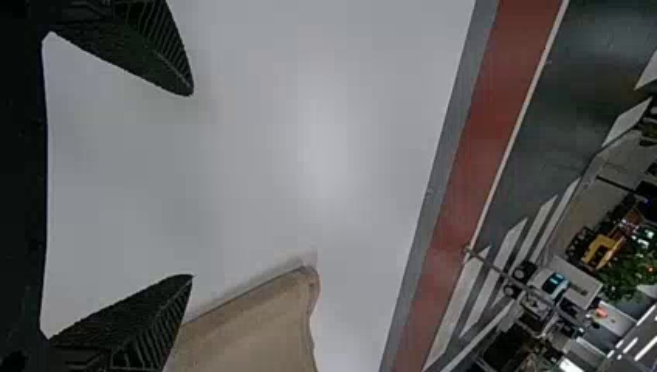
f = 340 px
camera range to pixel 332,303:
0.504 metres.
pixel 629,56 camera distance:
4.009 metres.
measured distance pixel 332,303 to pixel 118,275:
0.313 metres.
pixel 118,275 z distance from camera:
0.266 metres.
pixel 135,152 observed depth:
0.235 metres.
